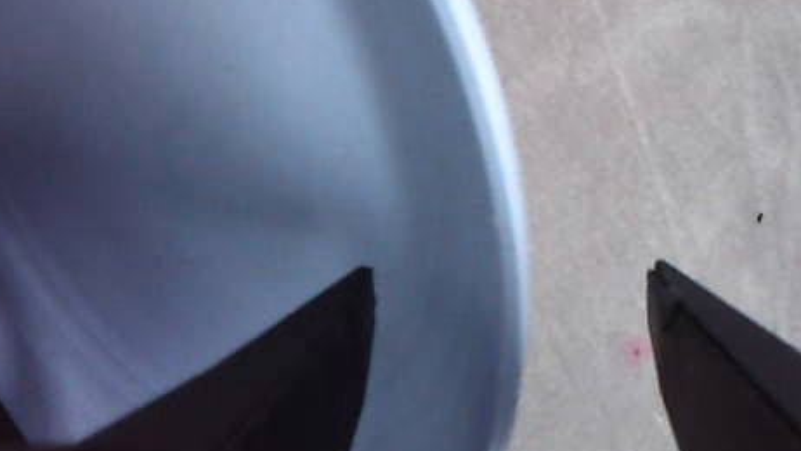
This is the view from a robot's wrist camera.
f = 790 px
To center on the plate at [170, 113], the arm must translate left.
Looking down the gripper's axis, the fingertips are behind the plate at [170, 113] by 52 millimetres.
